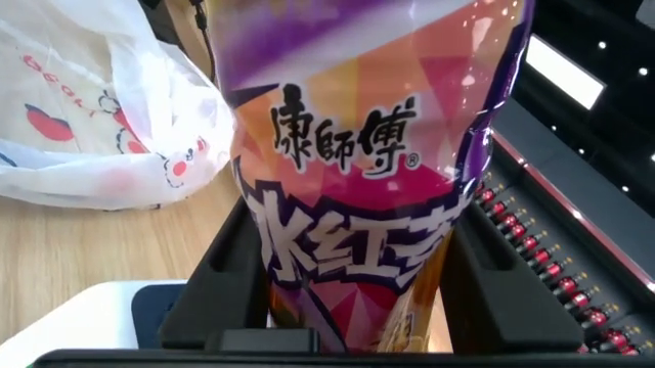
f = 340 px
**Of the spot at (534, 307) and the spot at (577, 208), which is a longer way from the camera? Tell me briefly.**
the spot at (577, 208)

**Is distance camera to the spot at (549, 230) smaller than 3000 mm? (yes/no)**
Yes.

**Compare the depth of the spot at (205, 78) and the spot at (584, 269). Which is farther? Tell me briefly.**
The spot at (584, 269) is deeper.

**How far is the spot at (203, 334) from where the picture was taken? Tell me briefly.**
Somewhere near 64 mm.

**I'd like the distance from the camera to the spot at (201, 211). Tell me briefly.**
Its depth is about 330 mm.

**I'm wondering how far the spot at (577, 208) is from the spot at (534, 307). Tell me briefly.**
I'd say 2169 mm.

